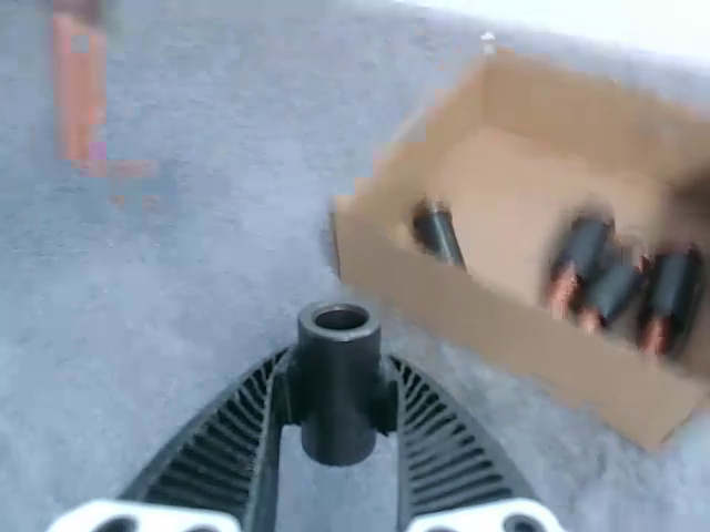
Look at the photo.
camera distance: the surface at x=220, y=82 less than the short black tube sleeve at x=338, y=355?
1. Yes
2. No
2.
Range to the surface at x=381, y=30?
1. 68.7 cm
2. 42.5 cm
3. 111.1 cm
2.
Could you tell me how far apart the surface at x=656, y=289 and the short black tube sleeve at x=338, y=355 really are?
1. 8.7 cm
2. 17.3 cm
2.
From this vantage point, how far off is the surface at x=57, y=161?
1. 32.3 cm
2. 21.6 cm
1.
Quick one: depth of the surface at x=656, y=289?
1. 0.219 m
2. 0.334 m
1.
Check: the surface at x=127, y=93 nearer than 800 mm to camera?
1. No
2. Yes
2.
